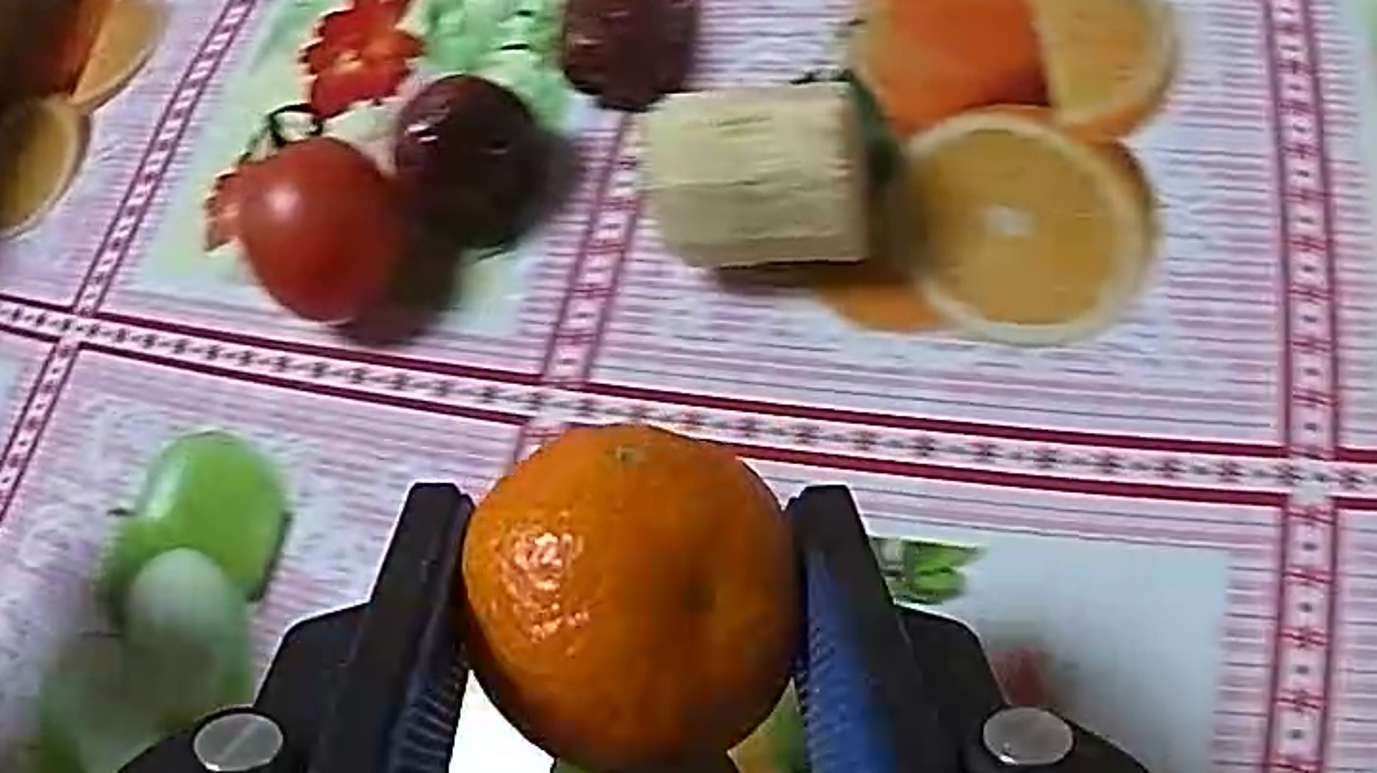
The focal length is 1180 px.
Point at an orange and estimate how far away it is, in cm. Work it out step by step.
Pixel: (627, 569)
Endpoints: (469, 619), (798, 572)
Size in the image = √((798 - 469)² + (619 - 572)²) = 332 px
Physical size ≈ 3.0 cm
Distance from the camera = focal length · physical size / size in the image = 1180 · 3.0 / 332 = 10.7 cm
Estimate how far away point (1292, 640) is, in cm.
13.6
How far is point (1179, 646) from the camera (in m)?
0.142
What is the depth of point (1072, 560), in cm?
15.5
